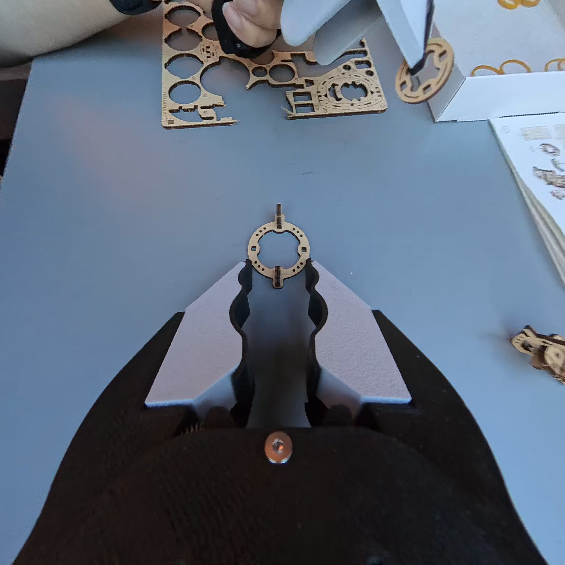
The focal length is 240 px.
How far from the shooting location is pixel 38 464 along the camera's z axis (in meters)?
0.122

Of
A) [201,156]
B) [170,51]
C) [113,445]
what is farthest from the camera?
[170,51]

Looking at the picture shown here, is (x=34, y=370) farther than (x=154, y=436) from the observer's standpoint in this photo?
Yes

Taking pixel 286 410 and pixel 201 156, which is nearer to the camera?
pixel 286 410

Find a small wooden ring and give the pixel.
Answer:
(301,244)

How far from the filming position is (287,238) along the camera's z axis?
6.40 inches

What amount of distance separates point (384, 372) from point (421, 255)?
0.123 meters

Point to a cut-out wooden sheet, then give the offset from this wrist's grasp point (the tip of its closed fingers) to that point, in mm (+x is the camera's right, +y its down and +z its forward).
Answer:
(269, 79), offset (-9, -156, 45)

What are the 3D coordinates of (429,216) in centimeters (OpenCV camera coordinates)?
(10.7, -4.8, 17.2)

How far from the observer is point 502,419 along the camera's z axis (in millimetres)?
136

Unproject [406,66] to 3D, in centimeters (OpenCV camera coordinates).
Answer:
(5.6, -9.7, 10.6)

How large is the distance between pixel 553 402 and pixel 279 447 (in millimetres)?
185

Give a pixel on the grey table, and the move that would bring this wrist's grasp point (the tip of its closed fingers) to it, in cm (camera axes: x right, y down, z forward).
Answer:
[153, 214], offset (-8.8, -3.4, 1.1)

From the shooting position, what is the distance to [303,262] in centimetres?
15.6

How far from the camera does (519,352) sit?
14.7 centimetres

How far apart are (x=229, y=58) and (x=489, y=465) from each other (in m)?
0.297

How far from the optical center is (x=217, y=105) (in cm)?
19.2

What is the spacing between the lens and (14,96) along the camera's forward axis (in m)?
0.288

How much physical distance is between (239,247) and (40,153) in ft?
0.543

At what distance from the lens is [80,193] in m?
0.166
